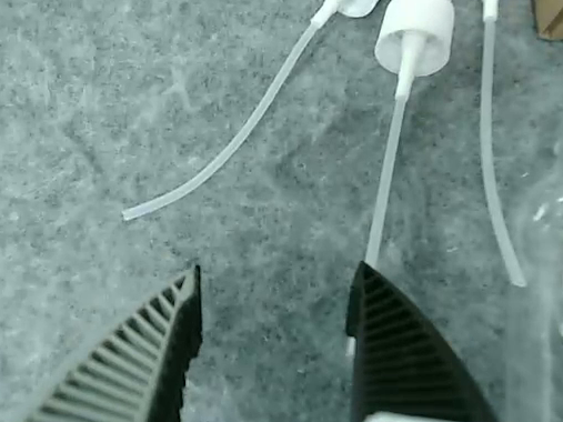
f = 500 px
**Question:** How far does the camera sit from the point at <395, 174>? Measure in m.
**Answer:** 0.175 m

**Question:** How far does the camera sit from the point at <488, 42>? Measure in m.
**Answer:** 0.186 m

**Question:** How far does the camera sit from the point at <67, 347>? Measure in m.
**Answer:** 0.161 m

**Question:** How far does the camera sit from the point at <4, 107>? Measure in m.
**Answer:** 0.185 m

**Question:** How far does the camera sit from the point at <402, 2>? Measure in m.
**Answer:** 0.174 m

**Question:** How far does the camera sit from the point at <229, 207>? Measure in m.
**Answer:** 0.173 m

